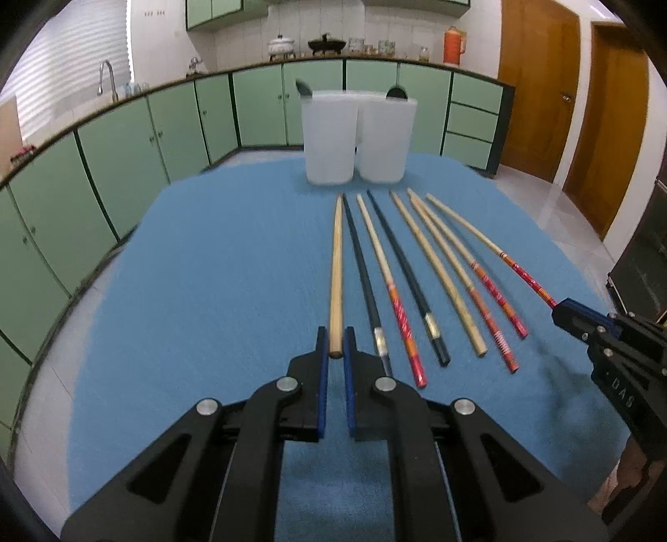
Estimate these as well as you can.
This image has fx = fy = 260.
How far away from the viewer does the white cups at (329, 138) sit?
Somewhere near 0.285 m.
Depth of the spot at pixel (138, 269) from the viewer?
Somewhere near 0.224 m.
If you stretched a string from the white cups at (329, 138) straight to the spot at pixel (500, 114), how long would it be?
I get 1.763 m.
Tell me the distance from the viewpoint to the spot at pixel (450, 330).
Depth: 0.175 m.
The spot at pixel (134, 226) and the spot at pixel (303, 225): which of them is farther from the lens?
The spot at pixel (134, 226) is the farther one.
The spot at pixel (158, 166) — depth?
The camera is 1.156 m from the spot at pixel (158, 166).
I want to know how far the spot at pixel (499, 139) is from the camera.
1.372 m.
